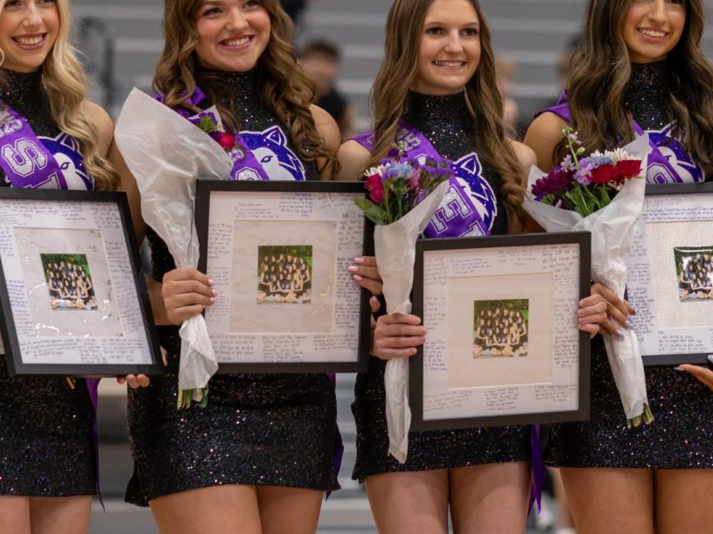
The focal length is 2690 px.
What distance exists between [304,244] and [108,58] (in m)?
11.6

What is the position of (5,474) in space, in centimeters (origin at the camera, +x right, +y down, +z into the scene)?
(-70, 41, 537)

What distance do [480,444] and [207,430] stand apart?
61cm

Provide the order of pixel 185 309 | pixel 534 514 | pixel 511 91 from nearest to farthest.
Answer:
pixel 185 309
pixel 534 514
pixel 511 91

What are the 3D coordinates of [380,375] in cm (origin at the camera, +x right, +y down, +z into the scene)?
(5, 24, 585)

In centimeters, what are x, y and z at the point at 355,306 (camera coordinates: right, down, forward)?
(0, 8, 573)

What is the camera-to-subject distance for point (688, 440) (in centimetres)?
582

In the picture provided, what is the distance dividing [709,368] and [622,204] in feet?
1.44

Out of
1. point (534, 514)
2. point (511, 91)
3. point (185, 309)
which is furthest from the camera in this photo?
point (511, 91)

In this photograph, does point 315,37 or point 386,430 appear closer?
point 386,430

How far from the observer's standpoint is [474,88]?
6.18 m

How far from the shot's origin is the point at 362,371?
575 centimetres

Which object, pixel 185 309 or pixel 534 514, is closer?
pixel 185 309

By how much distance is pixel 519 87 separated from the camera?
66.9 feet

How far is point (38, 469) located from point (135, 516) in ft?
18.3

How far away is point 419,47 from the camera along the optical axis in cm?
604

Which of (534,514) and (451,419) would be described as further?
(534,514)

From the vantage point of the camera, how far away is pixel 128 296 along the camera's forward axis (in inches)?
220

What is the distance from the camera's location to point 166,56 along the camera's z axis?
5945mm

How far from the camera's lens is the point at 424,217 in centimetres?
547

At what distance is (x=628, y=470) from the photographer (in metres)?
5.79

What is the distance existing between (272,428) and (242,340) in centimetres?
21

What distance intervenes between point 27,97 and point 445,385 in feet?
3.58
